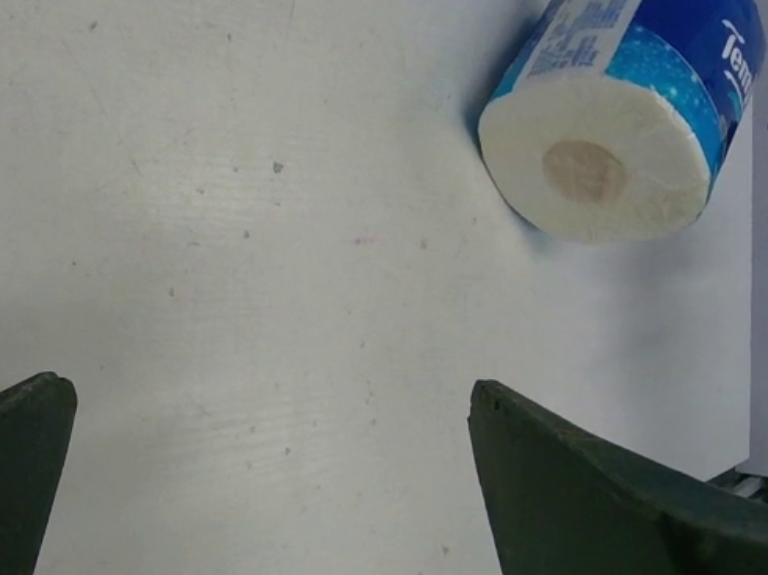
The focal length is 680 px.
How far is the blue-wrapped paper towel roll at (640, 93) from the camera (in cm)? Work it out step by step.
True size ~ 10.1 cm
Edge pixels: (530, 38), (731, 139)
Size in pixels = sqrt((731 - 530)**2 + (139 - 38)**2) = 225 px
Distance from the camera = focal length * true size / size in pixels = 680 * 10.1 / 225 = 30.5 cm
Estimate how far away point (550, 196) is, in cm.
34.8
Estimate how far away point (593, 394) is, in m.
0.442
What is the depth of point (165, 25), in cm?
23.8
